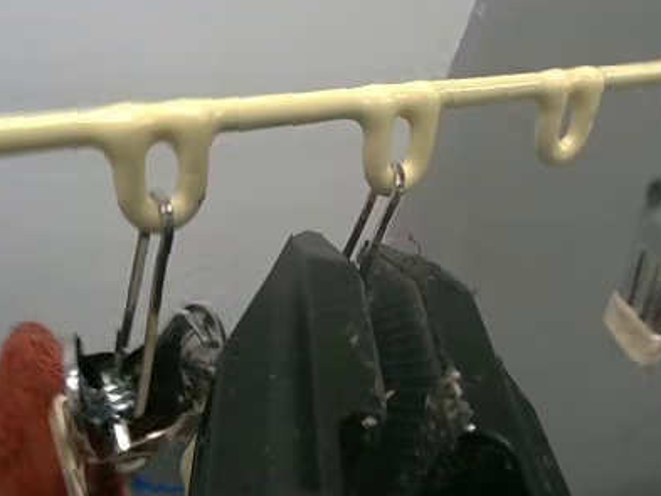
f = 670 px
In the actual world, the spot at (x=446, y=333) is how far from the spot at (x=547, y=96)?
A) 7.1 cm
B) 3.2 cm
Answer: A
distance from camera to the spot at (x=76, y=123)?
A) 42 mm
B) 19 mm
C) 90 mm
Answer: C
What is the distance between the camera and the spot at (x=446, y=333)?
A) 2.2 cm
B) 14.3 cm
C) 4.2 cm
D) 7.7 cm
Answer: D
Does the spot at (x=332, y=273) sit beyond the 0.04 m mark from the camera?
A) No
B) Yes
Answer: B
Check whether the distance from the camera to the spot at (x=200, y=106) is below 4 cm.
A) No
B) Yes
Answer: A
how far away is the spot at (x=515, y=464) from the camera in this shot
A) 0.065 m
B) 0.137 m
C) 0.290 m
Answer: A
